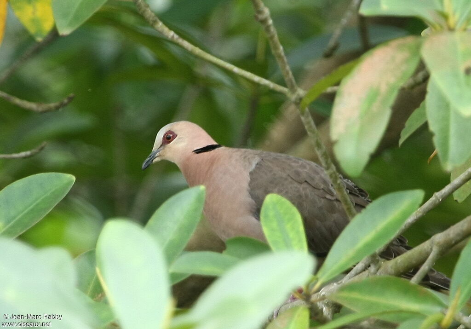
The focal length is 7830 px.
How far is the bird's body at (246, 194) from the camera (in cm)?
554.5
